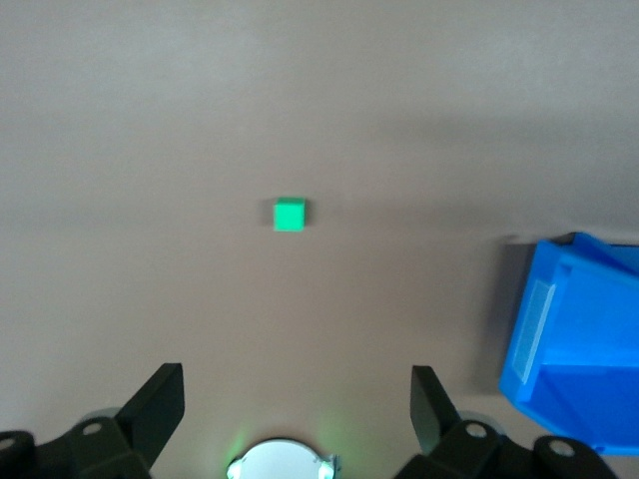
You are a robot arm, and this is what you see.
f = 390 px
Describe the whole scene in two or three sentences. A small green cube sits on a plain greyish surface, with a blue plastic container partly in view at the right edge. Two black gripper fingers reach in from the bottom corners, and a rounded, pale device with bright greenish-white spots shows between them at the bottom edge.
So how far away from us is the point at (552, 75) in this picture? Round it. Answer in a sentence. Seen from the camera, the point at (552, 75) lies at a depth of 45 centimetres.
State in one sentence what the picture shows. The picture shows a gripper's view of a plain surface holding a small green cube and a blue plastic container.
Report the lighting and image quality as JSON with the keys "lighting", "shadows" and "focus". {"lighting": "moderate and diffuse, with a faint green glow near the bottom", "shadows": "soft", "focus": "slightly soft"}
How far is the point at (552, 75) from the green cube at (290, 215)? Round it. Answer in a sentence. Going straight from the point at (552, 75) to the green cube at (290, 215) covers 35 centimetres.
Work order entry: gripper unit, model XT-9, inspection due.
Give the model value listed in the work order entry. XT-9
